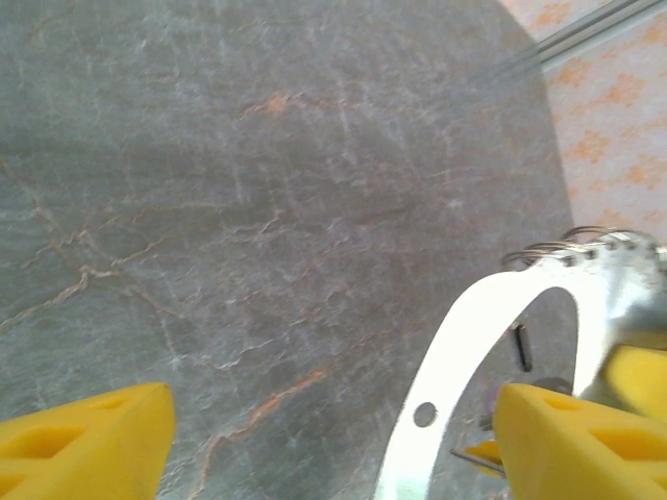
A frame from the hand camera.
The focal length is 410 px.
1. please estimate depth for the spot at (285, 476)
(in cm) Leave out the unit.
21.0
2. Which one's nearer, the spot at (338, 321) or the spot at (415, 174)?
spot at (338, 321)
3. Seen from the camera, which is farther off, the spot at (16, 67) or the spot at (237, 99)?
spot at (237, 99)
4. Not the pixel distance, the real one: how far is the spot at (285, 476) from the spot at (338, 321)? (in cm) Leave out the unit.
9.1
